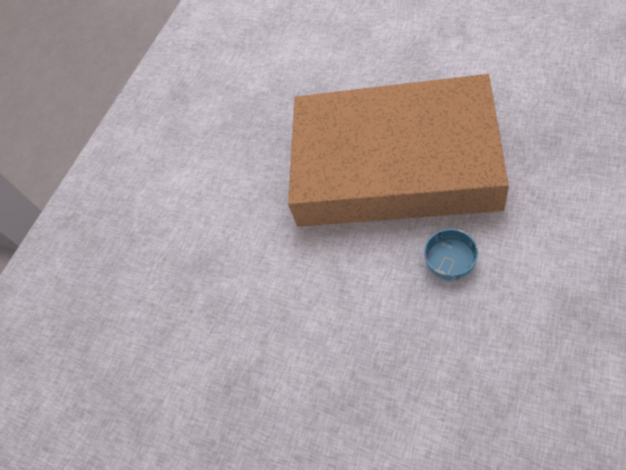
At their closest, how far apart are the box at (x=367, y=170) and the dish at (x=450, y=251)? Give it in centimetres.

3

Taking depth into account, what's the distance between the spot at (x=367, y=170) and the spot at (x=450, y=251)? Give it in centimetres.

13

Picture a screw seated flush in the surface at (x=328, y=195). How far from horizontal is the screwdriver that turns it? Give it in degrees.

89

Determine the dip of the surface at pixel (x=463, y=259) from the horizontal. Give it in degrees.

0

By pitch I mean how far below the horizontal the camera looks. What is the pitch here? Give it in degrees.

58

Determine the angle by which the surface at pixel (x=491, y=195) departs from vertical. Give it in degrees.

0

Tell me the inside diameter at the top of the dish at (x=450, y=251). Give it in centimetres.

5

